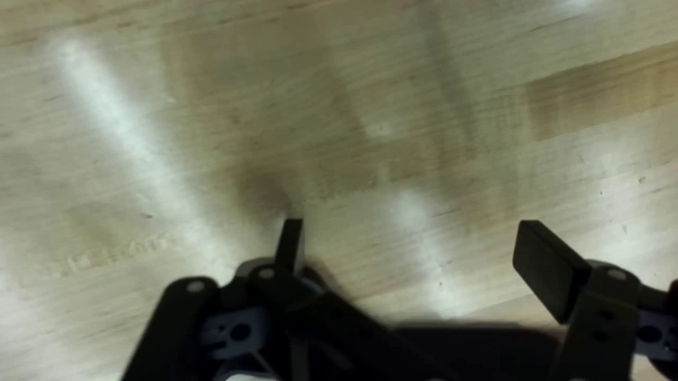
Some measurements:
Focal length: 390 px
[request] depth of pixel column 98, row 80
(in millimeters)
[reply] 132 millimeters
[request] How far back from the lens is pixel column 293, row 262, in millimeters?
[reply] 124 millimeters
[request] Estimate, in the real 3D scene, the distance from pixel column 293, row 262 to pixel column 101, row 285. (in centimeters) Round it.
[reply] 9 centimeters
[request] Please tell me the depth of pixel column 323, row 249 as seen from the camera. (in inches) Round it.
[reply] 7 inches
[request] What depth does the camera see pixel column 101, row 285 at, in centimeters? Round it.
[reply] 16 centimeters
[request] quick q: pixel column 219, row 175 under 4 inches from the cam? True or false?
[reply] false
